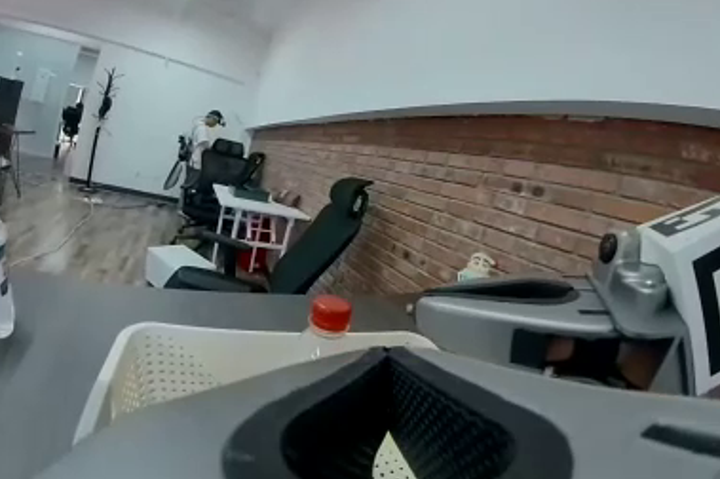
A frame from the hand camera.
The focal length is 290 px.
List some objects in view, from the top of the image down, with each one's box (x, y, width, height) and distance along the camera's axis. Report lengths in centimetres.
black office chair: [171, 139, 82, 104], 282.7 cm
black office chair: [165, 179, 207, 116], 119.9 cm
white table: [213, 184, 97, 82], 168.0 cm
bottle with red cap: [300, 295, 51, 66], 21.2 cm

